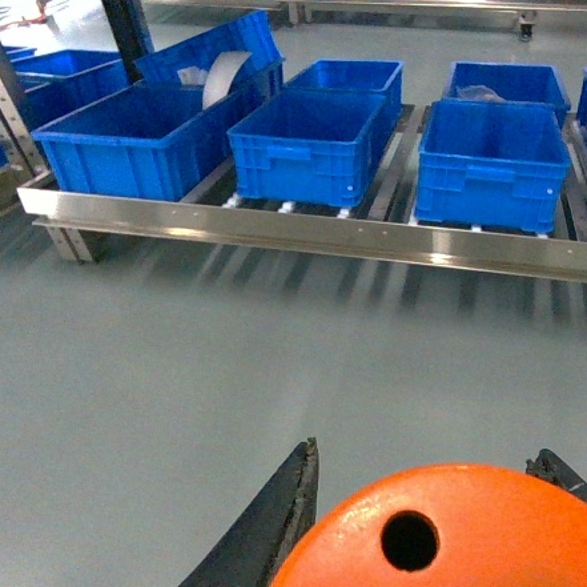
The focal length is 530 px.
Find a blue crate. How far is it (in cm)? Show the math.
Location: (490, 185)
Endpoints: (420, 156), (565, 172)
Span in pixels = sqrt((565 - 420)**2 + (172 - 156)**2) = 146 px
Actual span ~ 31.0 cm
Depth = focal length * actual span / span in pixels = 530 * 31.0 / 146 = 112.5 cm
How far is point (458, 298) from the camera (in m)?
1.564
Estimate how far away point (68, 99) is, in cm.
173.7
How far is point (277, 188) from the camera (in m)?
1.330
